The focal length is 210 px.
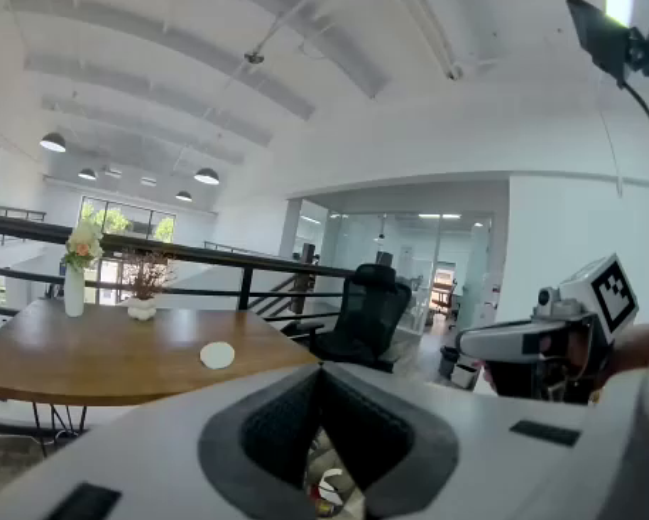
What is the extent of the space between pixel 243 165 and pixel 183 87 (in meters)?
2.692

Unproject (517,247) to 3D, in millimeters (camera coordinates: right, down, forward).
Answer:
(1662, -98, 1493)

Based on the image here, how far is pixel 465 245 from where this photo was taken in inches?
150.81

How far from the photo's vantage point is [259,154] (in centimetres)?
510.2

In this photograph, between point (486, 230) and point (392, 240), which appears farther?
point (392, 240)

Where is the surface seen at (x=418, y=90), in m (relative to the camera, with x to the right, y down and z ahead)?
(1.263, -2.250, 2.278)

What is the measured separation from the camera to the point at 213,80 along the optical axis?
2856 millimetres

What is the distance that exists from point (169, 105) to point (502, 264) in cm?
664.7

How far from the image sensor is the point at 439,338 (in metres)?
3.570

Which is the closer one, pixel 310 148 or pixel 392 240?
pixel 310 148

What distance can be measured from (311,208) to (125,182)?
5177 millimetres

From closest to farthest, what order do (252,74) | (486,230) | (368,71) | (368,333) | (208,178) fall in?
(368,333)
(368,71)
(252,74)
(486,230)
(208,178)

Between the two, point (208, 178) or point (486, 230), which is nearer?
point (486, 230)

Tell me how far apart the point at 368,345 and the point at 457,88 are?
2944mm

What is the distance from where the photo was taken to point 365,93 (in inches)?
103.24

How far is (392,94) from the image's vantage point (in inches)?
100.44

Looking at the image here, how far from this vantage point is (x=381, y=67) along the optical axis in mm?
2297

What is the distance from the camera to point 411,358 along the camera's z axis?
259.5 cm

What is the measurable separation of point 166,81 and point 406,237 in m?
5.758

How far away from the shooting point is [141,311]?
2.100 ft

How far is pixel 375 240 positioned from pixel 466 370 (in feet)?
10.709

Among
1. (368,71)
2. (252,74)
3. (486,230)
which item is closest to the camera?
(368,71)

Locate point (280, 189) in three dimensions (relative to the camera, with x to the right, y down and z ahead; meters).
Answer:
(-0.884, -1.423, 4.142)
